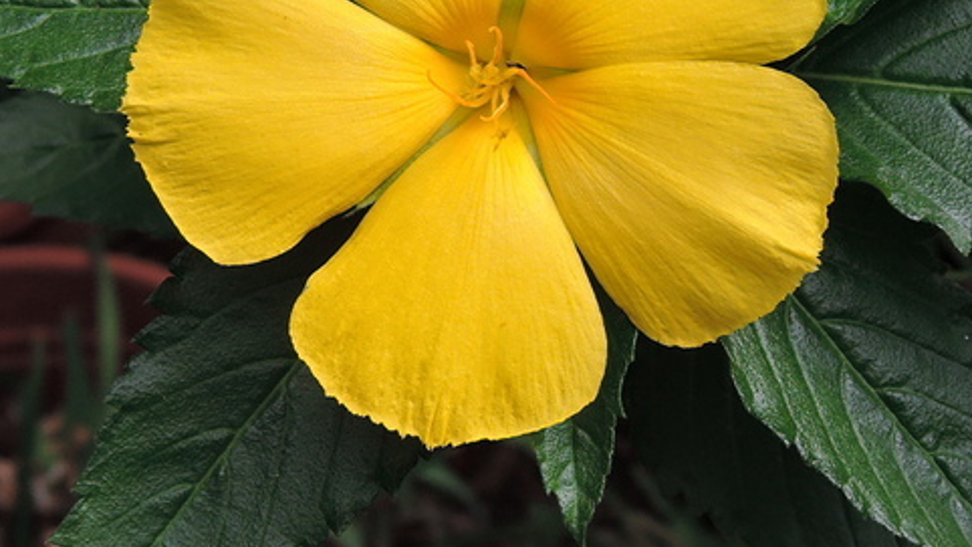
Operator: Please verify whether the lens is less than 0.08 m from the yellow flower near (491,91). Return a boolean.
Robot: false
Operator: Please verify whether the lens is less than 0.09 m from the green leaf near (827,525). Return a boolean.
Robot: false
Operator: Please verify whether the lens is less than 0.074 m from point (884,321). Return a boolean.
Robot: false
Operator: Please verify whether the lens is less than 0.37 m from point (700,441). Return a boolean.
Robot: true
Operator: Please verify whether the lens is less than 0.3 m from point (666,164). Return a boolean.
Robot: true
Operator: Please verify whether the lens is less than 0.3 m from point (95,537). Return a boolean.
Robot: true
